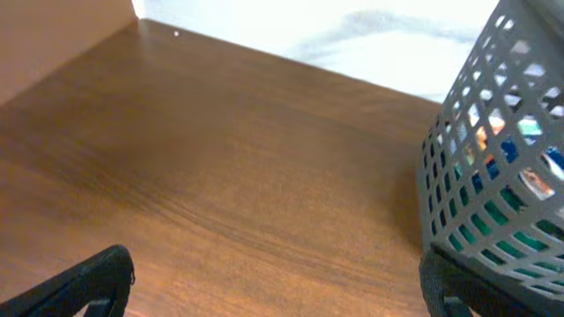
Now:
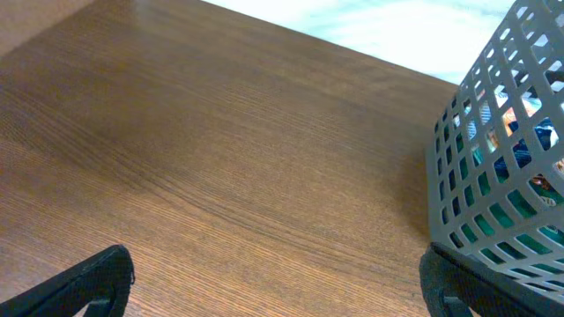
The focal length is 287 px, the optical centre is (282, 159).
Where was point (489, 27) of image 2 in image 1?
[468, 52]
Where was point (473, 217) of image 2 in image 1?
[458, 226]
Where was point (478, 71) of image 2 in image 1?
[455, 94]
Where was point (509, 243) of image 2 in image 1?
[490, 250]
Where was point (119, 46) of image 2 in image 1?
[128, 78]
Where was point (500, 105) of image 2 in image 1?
[473, 124]
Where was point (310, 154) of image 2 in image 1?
[307, 174]
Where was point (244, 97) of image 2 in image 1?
[244, 122]
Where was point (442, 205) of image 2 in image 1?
[431, 218]
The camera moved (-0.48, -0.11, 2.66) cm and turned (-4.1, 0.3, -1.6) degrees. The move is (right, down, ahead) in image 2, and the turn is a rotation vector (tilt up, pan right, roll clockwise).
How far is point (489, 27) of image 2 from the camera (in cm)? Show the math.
In image 1: (468, 52)
Lens distortion: small
With the camera's turn undone = (468, 52) rotated by (4.1, -0.3, 1.6) degrees = (475, 34)
Parallax in x = 475 − 489 = -14 px
Pixels from centre = 475 − 282 = 193 px
Depth = (focal length × move right − pixels from centre × move ahead) ÷ parallax = (287 × (-0.48) − 193 × 2.66) ÷ (-14) = (-137.76 − 513.38) ÷ (-14) = -651.14 ÷ (-14) = 46.5 cm
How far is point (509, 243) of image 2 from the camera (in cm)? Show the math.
In image 1: (490, 250)
Lens distortion: small
With the camera's turn undone = (490, 250) rotated by (4.1, -0.3, 1.6) degrees = (481, 233)
Parallax in x = 481 − 509 = -28 px
Pixels from centre = 481 − 282 = 199 px
Depth = (focal length × move right − pixels from centre × move ahead) ÷ parallax = (287 × (-0.48) − 199 × 2.66) ÷ (-28) = (-137.76 − 529.34) ÷ (-28) = -667.1 ÷ (-28) = 23.8 cm
